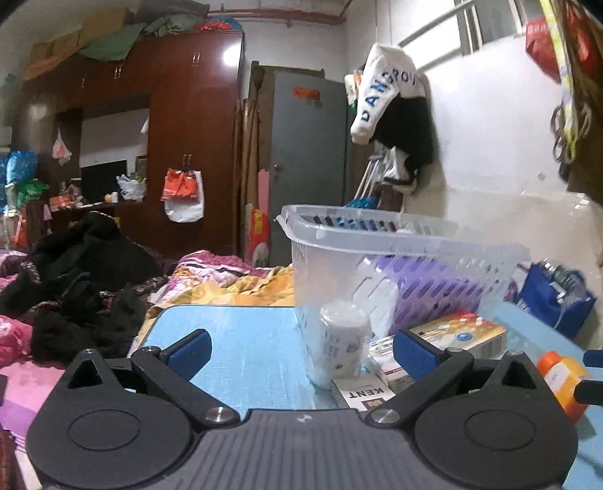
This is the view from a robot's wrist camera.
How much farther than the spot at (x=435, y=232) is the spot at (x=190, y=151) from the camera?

~165 cm

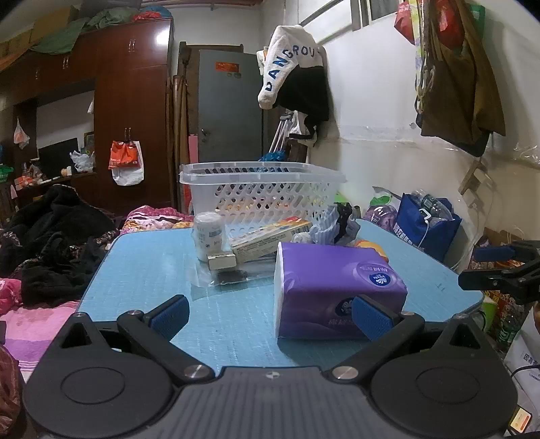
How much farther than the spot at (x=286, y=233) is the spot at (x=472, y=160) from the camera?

~26 cm

